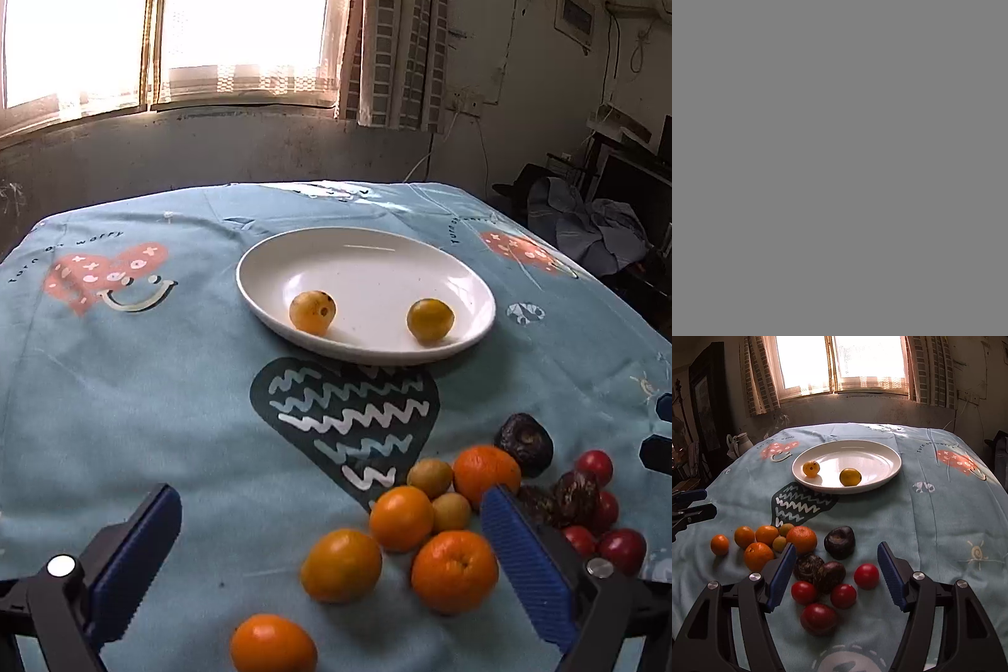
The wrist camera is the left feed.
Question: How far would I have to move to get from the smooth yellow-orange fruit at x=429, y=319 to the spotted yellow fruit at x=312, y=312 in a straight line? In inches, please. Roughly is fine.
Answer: 4 in

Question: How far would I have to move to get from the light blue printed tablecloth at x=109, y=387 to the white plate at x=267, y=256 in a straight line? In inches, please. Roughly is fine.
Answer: 9 in

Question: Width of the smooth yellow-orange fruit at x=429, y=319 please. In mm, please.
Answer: 39 mm

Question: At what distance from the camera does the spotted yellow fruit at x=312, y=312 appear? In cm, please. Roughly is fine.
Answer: 31 cm

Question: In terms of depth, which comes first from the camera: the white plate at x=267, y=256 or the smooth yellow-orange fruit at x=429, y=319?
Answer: The smooth yellow-orange fruit

